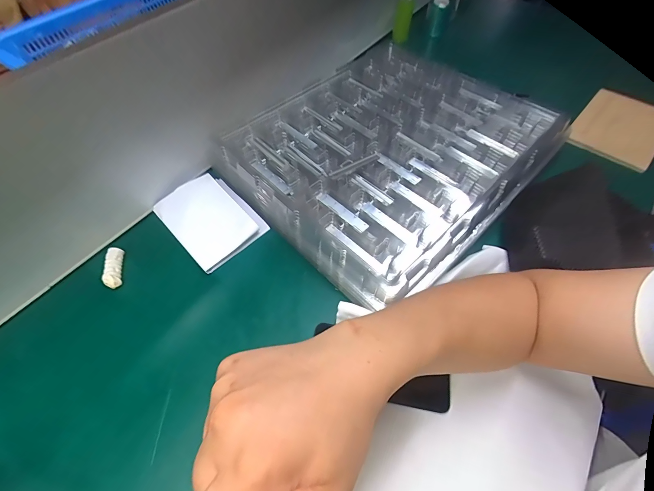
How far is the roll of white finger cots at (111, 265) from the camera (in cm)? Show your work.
Opposite edges: (114, 247), (111, 288)
Physical size ≈ 5.7 cm
Size in pixels = √((114 - 111)² + (288 - 247)²) = 41 px
Focal length ≈ 310 px
Distance = focal length · physical size / size in pixels = 310 · 5.7 / 41 = 43.1 cm
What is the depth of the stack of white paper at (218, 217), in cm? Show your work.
Opposite edges: (182, 184), (239, 252)
Physical size ≈ 13.2 cm
Size in pixels = √((239 - 182)² + (252 - 184)²) = 89 px
Distance = focal length · physical size / size in pixels = 310 · 13.2 / 89 = 46.0 cm
